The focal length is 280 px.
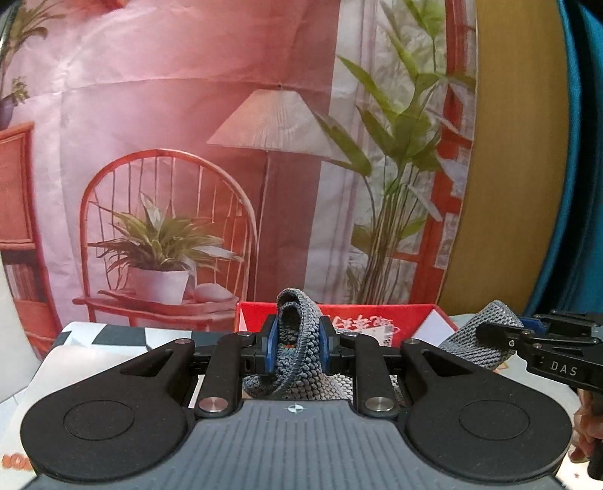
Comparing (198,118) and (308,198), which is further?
(308,198)

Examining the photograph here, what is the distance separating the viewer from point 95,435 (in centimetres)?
3.8

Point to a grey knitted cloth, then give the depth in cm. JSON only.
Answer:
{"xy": [302, 381], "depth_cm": 12.2}

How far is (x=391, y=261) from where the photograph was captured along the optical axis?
25.34 inches

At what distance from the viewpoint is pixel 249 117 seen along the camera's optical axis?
0.476m

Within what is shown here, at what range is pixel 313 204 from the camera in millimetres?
565

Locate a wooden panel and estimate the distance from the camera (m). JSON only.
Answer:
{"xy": [516, 170], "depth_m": 0.528}

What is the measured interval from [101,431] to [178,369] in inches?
1.35

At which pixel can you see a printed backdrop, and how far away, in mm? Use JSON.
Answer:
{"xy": [226, 151], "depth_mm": 493}

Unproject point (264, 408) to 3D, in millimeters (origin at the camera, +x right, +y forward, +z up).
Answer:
(-8, 58, -37)

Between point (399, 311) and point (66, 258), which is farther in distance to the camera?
point (66, 258)

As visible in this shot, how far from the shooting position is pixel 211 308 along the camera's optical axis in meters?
0.611

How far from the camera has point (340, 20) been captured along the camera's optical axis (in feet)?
1.368

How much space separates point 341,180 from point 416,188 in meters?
0.183

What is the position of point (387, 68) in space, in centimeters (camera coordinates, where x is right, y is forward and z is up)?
(19.1, 47.3, 38.2)

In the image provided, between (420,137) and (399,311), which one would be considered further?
(420,137)

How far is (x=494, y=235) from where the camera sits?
605 mm

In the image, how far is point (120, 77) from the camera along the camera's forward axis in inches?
15.14

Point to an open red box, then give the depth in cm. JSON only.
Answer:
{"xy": [377, 317], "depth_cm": 39.0}

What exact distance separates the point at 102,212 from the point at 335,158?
497 mm

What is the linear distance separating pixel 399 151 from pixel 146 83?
538mm
